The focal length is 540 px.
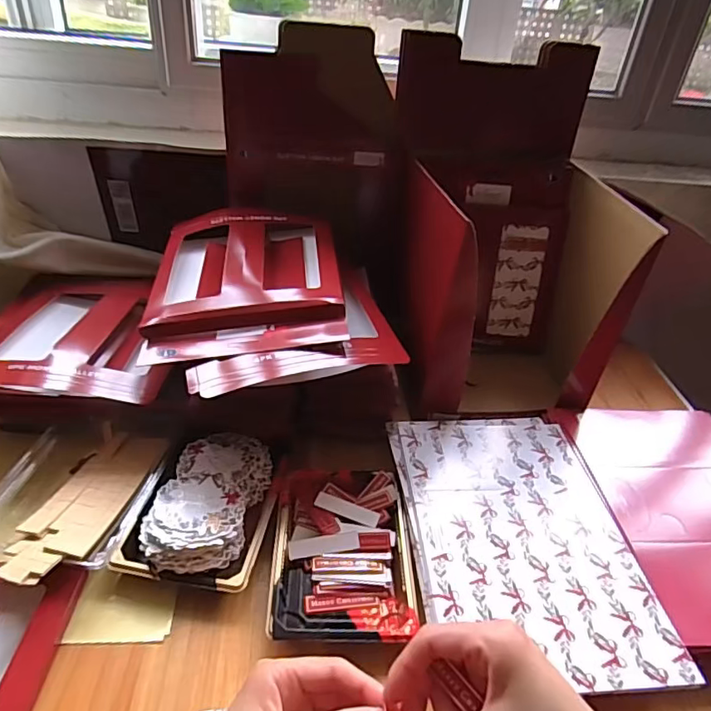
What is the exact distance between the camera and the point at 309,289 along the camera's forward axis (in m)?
0.539

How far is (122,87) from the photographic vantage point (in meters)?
0.716

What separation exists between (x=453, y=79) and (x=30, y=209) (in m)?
0.563

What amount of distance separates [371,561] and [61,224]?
617 millimetres

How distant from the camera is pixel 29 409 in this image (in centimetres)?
52.2

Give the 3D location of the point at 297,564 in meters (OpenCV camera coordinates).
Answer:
(-0.049, 0.176, 0.453)

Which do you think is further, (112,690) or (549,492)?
(549,492)

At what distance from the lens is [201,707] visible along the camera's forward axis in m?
0.367

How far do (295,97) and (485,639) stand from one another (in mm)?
576

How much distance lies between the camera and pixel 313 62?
598 millimetres

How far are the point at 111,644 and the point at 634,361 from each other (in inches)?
27.24

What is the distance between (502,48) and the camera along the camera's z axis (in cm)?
74.8

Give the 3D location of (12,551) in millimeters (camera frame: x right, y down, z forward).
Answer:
(-257, 147, 403)

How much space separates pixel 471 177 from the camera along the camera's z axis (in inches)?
26.79

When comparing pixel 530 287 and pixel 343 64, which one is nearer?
pixel 343 64

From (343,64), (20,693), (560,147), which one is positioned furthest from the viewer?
(560,147)

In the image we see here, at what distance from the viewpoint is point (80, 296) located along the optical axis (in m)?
0.665

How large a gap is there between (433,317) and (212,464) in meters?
0.262

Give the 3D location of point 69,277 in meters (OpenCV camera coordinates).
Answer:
(-0.369, -0.100, 0.692)

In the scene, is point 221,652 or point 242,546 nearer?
point 221,652

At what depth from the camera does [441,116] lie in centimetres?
64.5

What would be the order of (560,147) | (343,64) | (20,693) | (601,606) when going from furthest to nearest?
(560,147), (343,64), (601,606), (20,693)

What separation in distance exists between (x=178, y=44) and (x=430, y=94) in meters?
0.323
